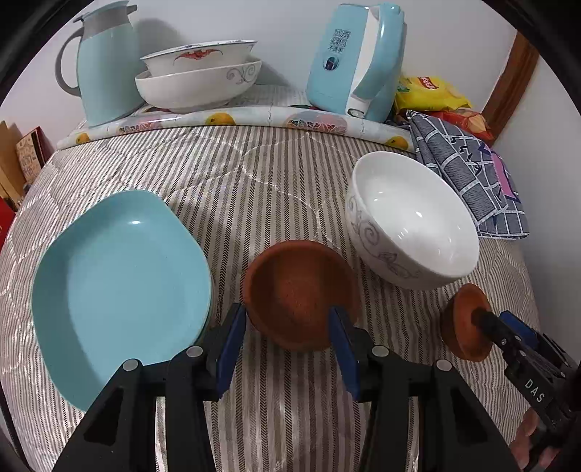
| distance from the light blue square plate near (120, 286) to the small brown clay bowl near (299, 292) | 0.133 m. |
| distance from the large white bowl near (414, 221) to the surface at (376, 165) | 0.066 m. |
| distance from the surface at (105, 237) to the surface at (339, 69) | 0.338 m. |
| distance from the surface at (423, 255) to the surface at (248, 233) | 0.154 m. |
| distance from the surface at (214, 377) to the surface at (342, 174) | 0.225 m. |
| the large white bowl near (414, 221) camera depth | 0.185 m. |
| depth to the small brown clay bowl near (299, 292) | 0.152 m. |
